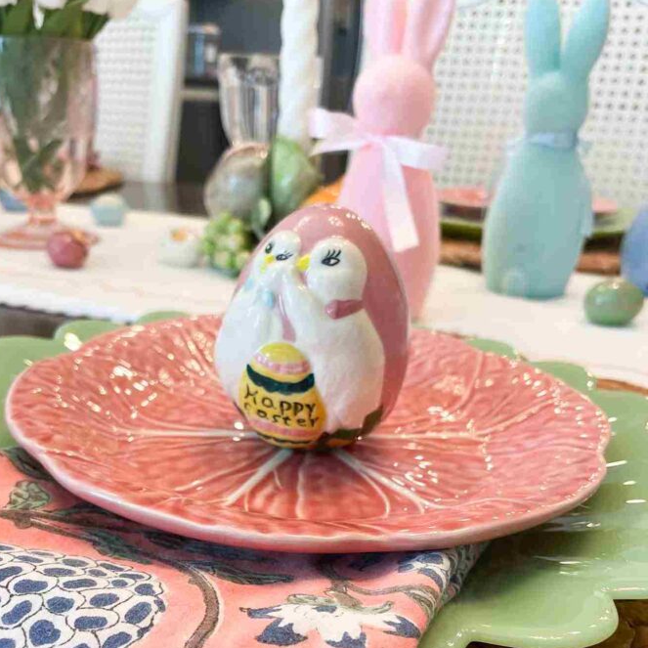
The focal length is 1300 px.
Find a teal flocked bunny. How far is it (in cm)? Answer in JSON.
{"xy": [547, 156], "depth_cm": 100.3}
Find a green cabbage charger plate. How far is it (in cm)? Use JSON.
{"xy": [598, 234], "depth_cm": 124.3}
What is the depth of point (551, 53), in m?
0.976
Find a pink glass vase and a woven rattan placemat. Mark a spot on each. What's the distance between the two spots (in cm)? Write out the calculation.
Pink glass vase: at (29, 121), depth ≈ 110.9 cm
Woven rattan placemat: at (85, 188), depth ≈ 154.5 cm
Offset in the image plane ≈ 3.6 cm
Depth offset = 154.5 - 110.9 = 43.6 cm
Straight-line distance = sqrt(offset in the image plane^2 + depth offset^2) = sqrt(3.6^2 + 43.6^2) = 43.7 cm
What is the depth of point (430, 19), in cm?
89.9
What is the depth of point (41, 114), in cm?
111.0
